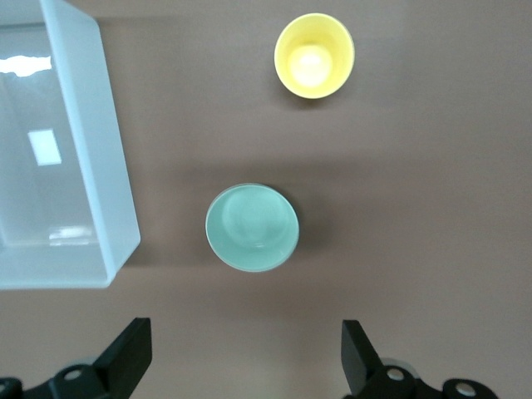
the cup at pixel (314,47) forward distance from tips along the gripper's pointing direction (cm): 24
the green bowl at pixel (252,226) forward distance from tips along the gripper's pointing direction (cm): 30
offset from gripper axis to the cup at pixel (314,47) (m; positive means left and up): [-0.06, 0.23]
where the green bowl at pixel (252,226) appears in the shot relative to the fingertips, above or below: above
